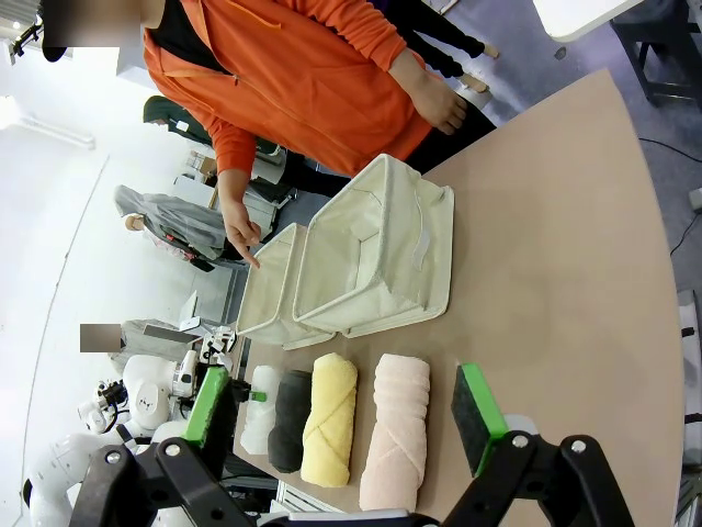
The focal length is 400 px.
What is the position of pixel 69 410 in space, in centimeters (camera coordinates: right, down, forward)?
(-351.6, 173.0, 387.0)

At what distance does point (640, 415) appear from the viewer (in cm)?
27.6

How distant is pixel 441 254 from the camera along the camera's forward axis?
57.4 centimetres

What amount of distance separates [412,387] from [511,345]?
5.51 inches

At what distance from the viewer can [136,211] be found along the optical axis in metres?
2.479

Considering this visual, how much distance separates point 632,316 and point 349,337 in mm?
514

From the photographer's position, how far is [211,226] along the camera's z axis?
270.6 centimetres

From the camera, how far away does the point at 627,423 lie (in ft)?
0.929

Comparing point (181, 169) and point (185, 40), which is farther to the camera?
point (181, 169)

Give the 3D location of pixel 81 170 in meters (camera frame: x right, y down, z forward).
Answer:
(-3.346, -1.237, 4.037)

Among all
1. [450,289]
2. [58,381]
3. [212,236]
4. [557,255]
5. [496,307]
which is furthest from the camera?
[58,381]

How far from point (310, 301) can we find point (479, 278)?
338 millimetres

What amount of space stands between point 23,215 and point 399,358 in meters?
5.122

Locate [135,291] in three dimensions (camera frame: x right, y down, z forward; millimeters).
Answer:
(-2718, 259, 4502)

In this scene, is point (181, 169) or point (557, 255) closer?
point (557, 255)

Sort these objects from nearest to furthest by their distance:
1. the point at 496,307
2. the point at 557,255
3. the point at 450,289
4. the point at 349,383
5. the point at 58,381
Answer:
1. the point at 557,255
2. the point at 496,307
3. the point at 450,289
4. the point at 349,383
5. the point at 58,381

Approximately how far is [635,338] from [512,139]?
339 mm

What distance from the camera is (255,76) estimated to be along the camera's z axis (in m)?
0.625

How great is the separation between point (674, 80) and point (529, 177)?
1145mm

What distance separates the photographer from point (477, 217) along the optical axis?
54.9 centimetres

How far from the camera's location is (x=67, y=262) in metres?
4.000

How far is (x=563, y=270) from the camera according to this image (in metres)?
0.403

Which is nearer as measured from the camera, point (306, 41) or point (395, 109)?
point (306, 41)
